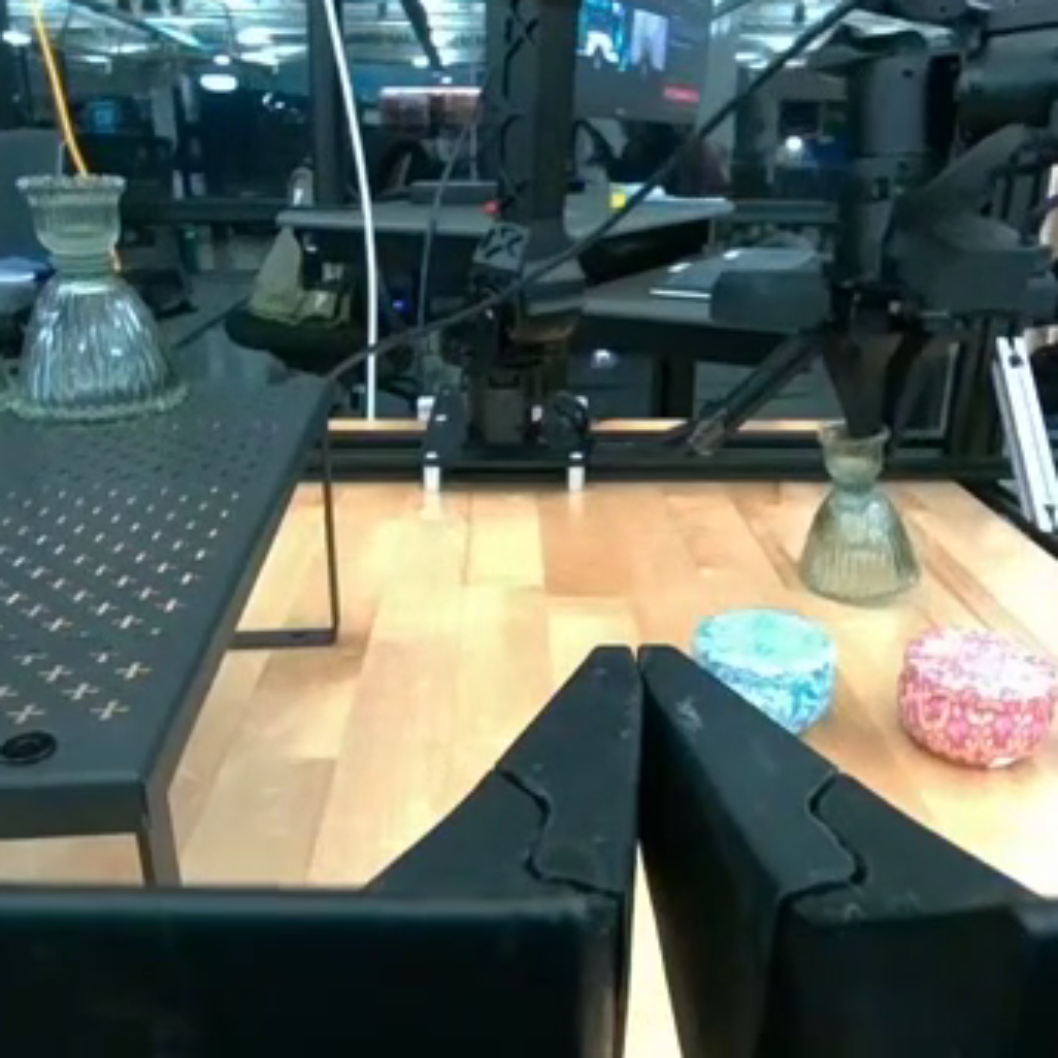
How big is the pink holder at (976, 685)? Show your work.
Actual size ≈ 5.8 cm
Edge pixels: (979, 632), (979, 765)
Apparent size = 765 - 632 = 133 px
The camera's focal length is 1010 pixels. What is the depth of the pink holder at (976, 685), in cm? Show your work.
Depth = focal length * actual size / apparent size = 1010 * 5.8 / 133 = 44.0 cm
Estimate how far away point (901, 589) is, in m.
0.58
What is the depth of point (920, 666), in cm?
43.0
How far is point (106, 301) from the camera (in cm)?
40.9
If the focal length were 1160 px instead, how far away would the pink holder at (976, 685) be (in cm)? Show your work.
Depth = focal length * actual size / apparent size = 1160 * 5.8 / 133 = 50.6 cm
